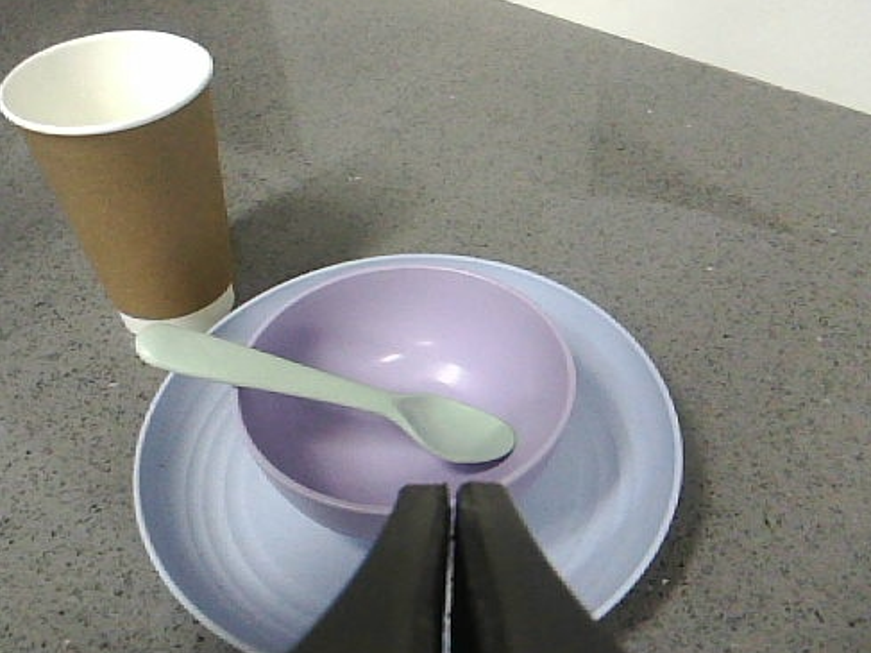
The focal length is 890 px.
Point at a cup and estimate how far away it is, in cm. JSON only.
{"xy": [101, 92], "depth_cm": 42.6}
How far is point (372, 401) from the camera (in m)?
0.369
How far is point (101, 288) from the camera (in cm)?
49.6
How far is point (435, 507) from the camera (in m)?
0.108
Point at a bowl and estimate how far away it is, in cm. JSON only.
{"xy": [426, 328], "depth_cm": 41.7}
